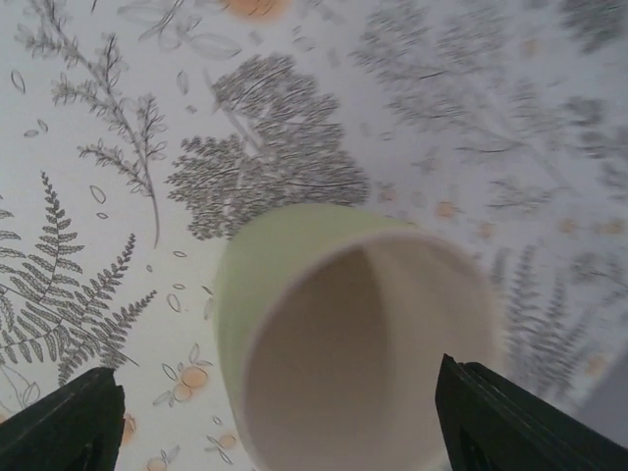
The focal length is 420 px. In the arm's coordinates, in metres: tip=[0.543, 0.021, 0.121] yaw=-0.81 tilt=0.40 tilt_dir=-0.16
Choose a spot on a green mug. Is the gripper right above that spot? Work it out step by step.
Green mug: at (338, 304)
Going straight down, the gripper lands at: (217, 269)
Gap right in the image ≈ 0.054 m
Gap up in the image ≈ -0.018 m
Image right, in the arm's axes = (cos(yaw), sin(yaw)) = (cos(-0.81), sin(-0.81)) = (0.689, -0.724)
Image up, in the arm's axes = (-sin(yaw), cos(yaw)) = (0.724, 0.689)
Move = gap right × image right + gap up × image up = 0.054 × (0.689, -0.724) + (-0.018) × (0.724, 0.689) = (0.024, -0.051) m
Goal = tip + move = (0.543, 0.021) + (0.024, -0.051) = (0.567, -0.030) m
Length of the move = √(0.024² + (-0.051)²) = 0.056 m
Lined up (within 0.02 m)? 0.056 ≥ 0.02, so no
